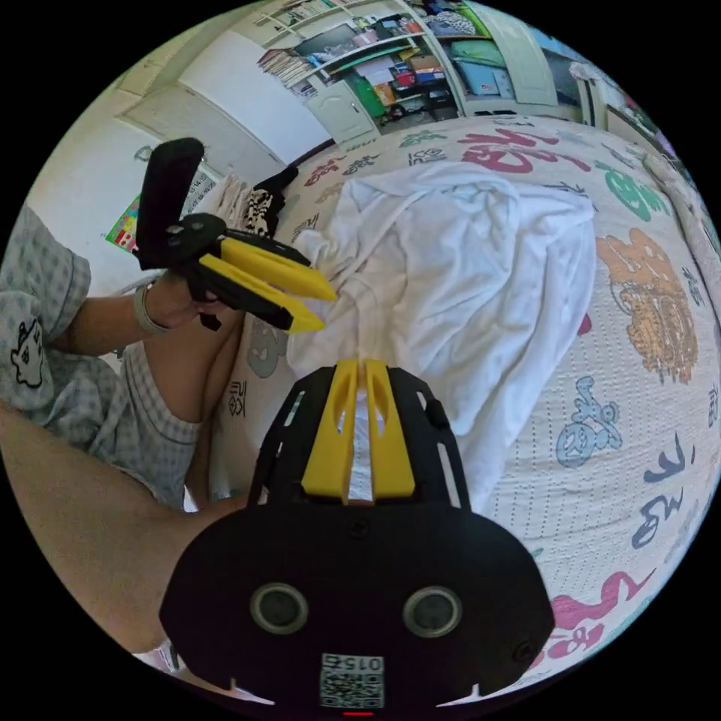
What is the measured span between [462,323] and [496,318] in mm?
27

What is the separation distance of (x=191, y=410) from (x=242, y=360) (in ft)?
0.44

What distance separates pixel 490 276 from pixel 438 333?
2.56 inches

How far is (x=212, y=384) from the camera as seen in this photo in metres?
0.31

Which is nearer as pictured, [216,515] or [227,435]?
[216,515]

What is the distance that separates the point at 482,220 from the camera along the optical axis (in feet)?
0.50

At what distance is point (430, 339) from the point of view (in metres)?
0.16

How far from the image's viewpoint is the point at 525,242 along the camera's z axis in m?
0.13

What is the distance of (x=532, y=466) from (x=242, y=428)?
34.4 cm

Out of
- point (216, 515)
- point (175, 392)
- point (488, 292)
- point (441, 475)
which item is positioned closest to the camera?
point (441, 475)

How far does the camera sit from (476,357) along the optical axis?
0.14m

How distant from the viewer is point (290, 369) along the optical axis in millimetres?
239

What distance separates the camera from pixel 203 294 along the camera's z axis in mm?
132

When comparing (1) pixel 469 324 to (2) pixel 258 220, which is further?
(2) pixel 258 220

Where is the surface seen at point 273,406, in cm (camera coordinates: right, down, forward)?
(-11.0, 5.1, 24.5)

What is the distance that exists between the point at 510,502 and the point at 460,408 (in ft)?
0.26

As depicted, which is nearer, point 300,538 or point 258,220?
point 300,538

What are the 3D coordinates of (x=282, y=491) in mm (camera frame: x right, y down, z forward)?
(-25, 39, 56)

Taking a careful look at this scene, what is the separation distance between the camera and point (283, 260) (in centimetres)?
15.3

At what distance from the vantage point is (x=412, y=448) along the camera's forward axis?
0.229 feet

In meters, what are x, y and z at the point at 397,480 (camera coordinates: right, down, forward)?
(0.011, 0.037, 0.061)

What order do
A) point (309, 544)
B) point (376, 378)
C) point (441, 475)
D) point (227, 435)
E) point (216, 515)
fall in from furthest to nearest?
point (227, 435)
point (216, 515)
point (376, 378)
point (441, 475)
point (309, 544)

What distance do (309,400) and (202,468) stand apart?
40.3 centimetres
